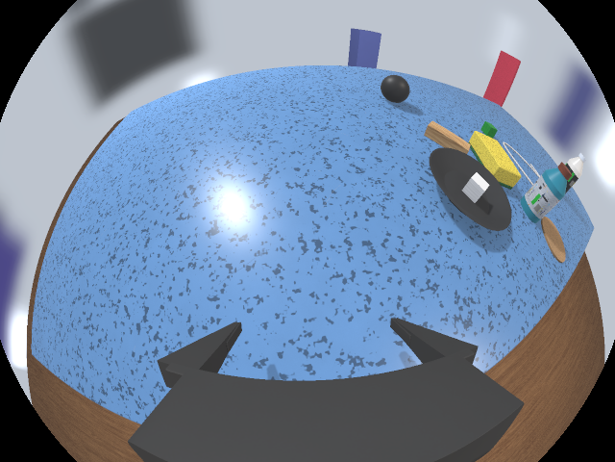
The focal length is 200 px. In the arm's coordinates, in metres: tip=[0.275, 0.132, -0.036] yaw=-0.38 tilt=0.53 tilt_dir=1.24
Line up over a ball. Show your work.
Ball: at (395, 89)
Where the gripper would land: (316, 330)
Gap right in the picture ≈ 0.179 m
Gap up in the picture ≈ 0.404 m
Picture right, in the arm's axes = (cos(yaw), sin(yaw)) = (cos(-0.38), sin(-0.38)) = (0.929, -0.371)
Picture up, in the arm's axes = (-sin(yaw), cos(yaw)) = (0.371, 0.929)
Move = gap right × picture right + gap up × picture up = 0.179 × (0.929, -0.371) + 0.404 × (0.371, 0.929) = (0.316, 0.309) m
Target = tip + move = (0.275, 0.132) + (0.316, 0.309) = (0.591, 0.441) m
Distance to move = √(0.316² + 0.309²) = 0.442 m
Lined up before the move (within 0.02 m)? 0.442 ≥ 0.02, so no
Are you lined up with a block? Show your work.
Block: at (446, 138)
Where the gripper would land: (316, 330)
Gap right in the picture ≈ 0.234 m
Gap up in the picture ≈ 0.261 m
Picture right, in the arm's axes = (cos(yaw), sin(yaw)) = (cos(-0.38), sin(-0.38)) = (0.929, -0.371)
Picture up, in the arm's axes = (-sin(yaw), cos(yaw)) = (0.371, 0.929)
Move = gap right × picture right + gap up × picture up = 0.234 × (0.929, -0.371) + 0.261 × (0.371, 0.929) = (0.314, 0.156) m
Target = tip + move = (0.275, 0.132) + (0.314, 0.156) = (0.589, 0.288) m
Distance to move = √(0.314² + 0.156²) = 0.351 m
Lined up (within 0.02 m)? 0.351 ≥ 0.02, so no
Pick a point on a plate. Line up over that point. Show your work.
Plate: at (455, 181)
Where the gripper would land: (316, 330)
Gap right in the picture ≈ 0.206 m
Gap up in the picture ≈ 0.169 m
Picture right, in the arm's axes = (cos(yaw), sin(yaw)) = (cos(-0.38), sin(-0.38)) = (0.929, -0.371)
Picture up, in the arm's axes = (-sin(yaw), cos(yaw)) = (0.371, 0.929)
Move = gap right × picture right + gap up × picture up = 0.206 × (0.929, -0.371) + 0.169 × (0.371, 0.929) = (0.254, 0.081) m
Target = tip + move = (0.275, 0.132) + (0.254, 0.081) = (0.529, 0.213) m
Distance to move = √(0.254² + 0.081²) = 0.267 m
Lined up before the move (within 0.02 m)? 0.267 ≥ 0.02, so no
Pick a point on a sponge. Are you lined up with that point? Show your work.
Sponge: at (494, 159)
Where the gripper would land: (316, 330)
Gap right in the picture ≈ 0.312 m
Gap up in the picture ≈ 0.206 m
Picture right, in the arm's axes = (cos(yaw), sin(yaw)) = (cos(-0.38), sin(-0.38)) = (0.929, -0.371)
Picture up, in the arm's axes = (-sin(yaw), cos(yaw)) = (0.371, 0.929)
Move = gap right × picture right + gap up × picture up = 0.312 × (0.929, -0.371) + 0.206 × (0.371, 0.929) = (0.366, 0.076) m
Target = tip + move = (0.275, 0.132) + (0.366, 0.076) = (0.641, 0.208) m
Distance to move = √(0.366² + 0.076²) = 0.374 m
Lined up (within 0.02 m)? 0.374 ≥ 0.02, so no
